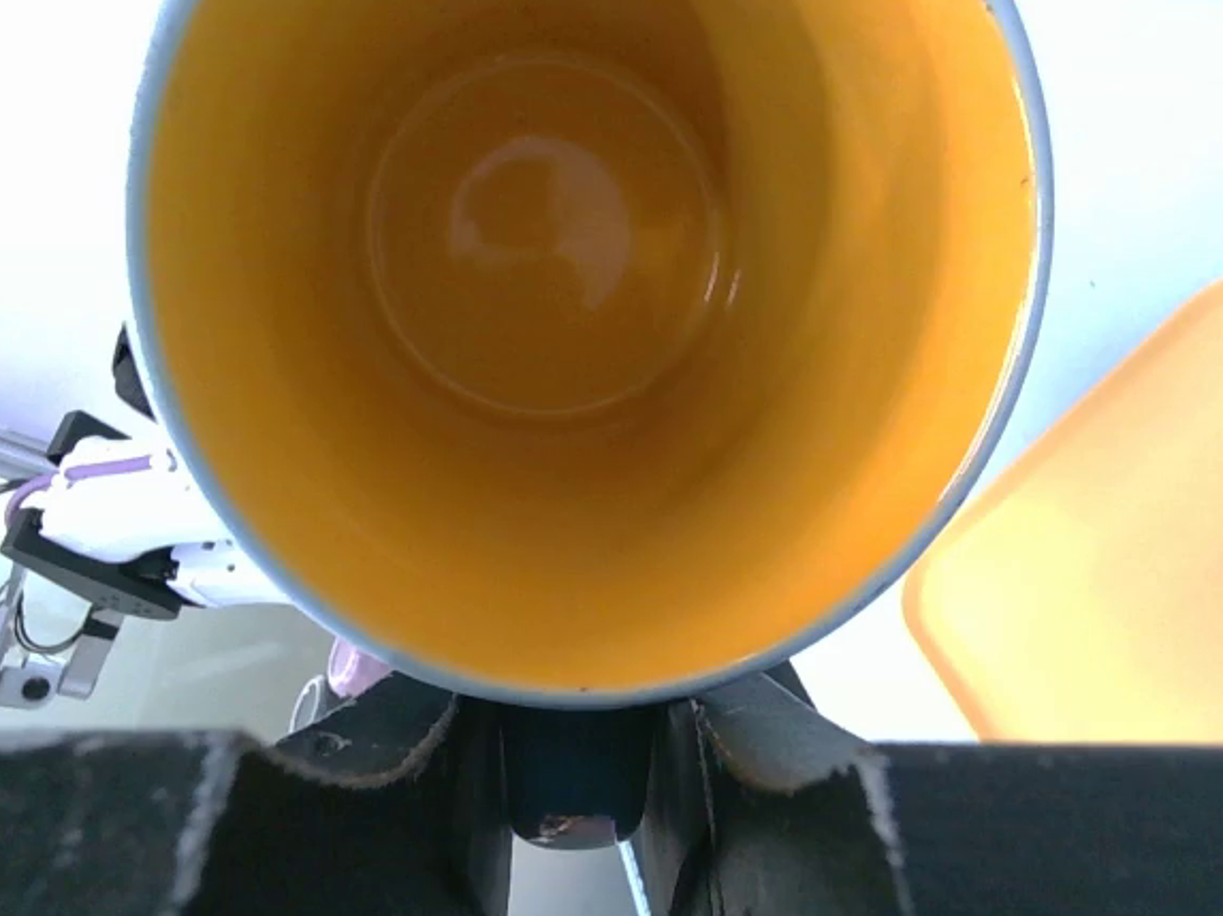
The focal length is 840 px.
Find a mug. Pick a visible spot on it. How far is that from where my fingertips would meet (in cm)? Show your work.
Where the fingertips would meet: pixel (579, 584), depth ≈ 14.9 cm
Mug: pixel (588, 310), depth ≈ 14.3 cm
Ahead = object depth - fingertip depth = 14.3 - 14.9 = -0.6 cm
Right of the fingertips ≈ 0.2 cm
Down from the fingertips ≈ -4.7 cm
Distance = sqrt(ahead^2 + right^2 + down^2) = sqrt((-0.6)^2 + 0.2^2 + (-4.7)^2) = 4.7 cm
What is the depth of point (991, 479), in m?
0.415
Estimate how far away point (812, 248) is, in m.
0.111
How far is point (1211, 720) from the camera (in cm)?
30.2
